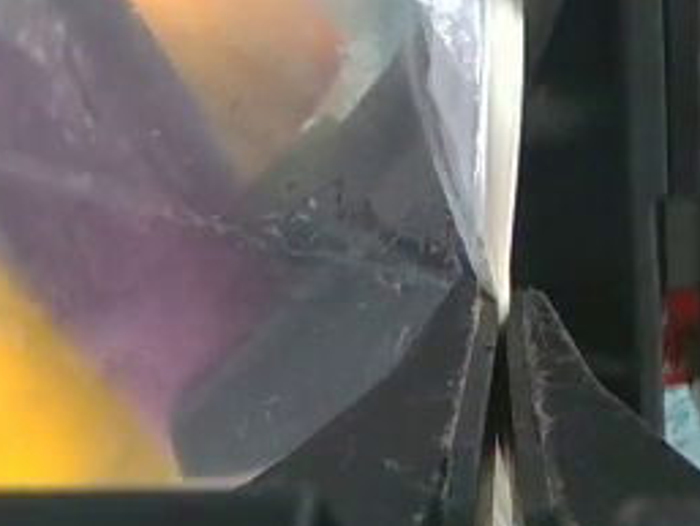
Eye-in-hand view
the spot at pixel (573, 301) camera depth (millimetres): 154
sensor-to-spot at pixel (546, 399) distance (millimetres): 99
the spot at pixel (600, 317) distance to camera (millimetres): 152
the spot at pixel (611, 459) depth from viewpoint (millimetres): 85
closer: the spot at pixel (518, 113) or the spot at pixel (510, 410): spot at pixel (510, 410)
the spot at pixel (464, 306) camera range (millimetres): 131
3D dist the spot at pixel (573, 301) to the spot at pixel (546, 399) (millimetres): 58
